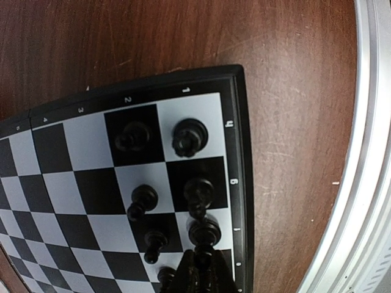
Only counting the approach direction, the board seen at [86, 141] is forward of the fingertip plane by 3.9cm.
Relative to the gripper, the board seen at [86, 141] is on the left.
